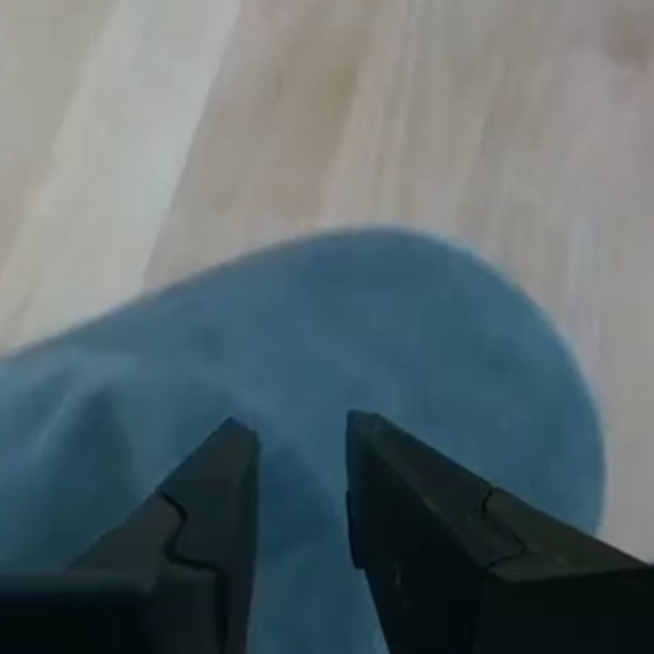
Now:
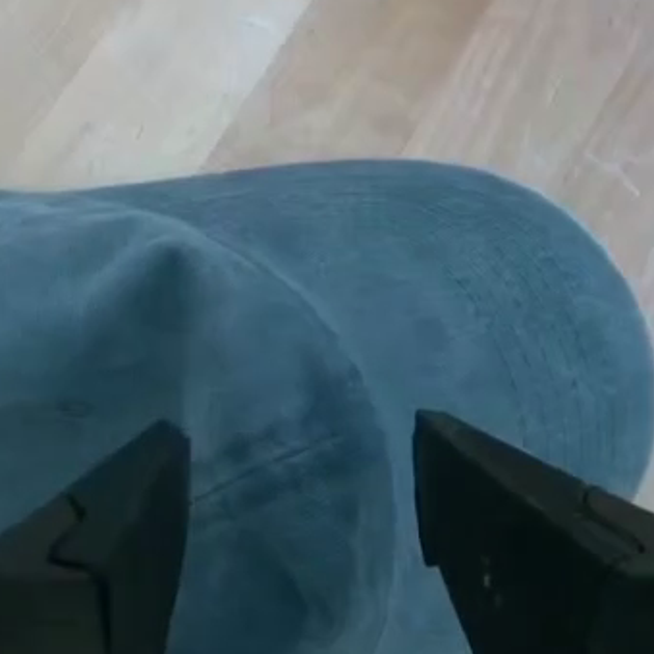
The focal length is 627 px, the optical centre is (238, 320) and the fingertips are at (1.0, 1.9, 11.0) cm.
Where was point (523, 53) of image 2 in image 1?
[400, 111]
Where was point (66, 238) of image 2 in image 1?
[13, 403]
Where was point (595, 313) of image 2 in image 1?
[506, 340]
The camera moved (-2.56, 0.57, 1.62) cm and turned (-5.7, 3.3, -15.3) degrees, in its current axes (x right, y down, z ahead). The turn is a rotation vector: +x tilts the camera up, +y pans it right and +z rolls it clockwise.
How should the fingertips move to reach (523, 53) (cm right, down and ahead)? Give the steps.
In image 1: (400, 111)
Lens distortion: small
Without the rotation = (400, 111) rotated by (5.7, -3.3, 15.3) degrees = (426, 91)
Shift in x = 426 - 523 = -97 px
Pixels from centre = 426 - 238 = 188 px
Depth = (focal length * move right - pixels from centre * move ahead) / shift = (627 * (-2.56) - 188 * 1.62) / (-97) = (-1605.12 - 304.56) / (-97) = -1909.68 / (-97) = 19.7 cm
Right of the camera: about 9.1 cm
Down from the camera: about -8.6 cm
Offset = (right, down, depth) - fingertips = (9.1, -8.6, 19.7) - (1.0, 1.9, 11.0) = (8.1, -10.5, 8.7) cm
Between the fingers? no
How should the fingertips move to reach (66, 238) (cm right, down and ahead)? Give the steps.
In image 1: (13, 403)
Lens distortion: small
Without the rotation = (13, 403) rotated by (5.7, -3.3, 15.3) degrees = (-33, 274)
Shift in x = -33 - 66 = -99 px
Pixels from centre = -33 - 238 = -271 px
Depth = (focal length * move right - pixels from centre * move ahead) / shift = (627 * (-2.56) - (-271) * 1.62) / (-99) = (-1605.12 - (-439.02)) / (-99) = -1166.1 / (-99) = 11.8 cm
Right of the camera = (x - centre x) * depth / focal length = (66 - 238) * 11.8 / 627 = -3.2 cm
Down from the camera = (y - centre y) * depth / focal length = (238 - 320) * 11.8 / 627 = -1.5 cm
Offset = (right, down, depth) - fingertips = (-3.2, -1.5, 11.8) - (1.0, 1.9, 11.0) = (-4.2, -3.4, 0.8) cm
Between the fingers? no
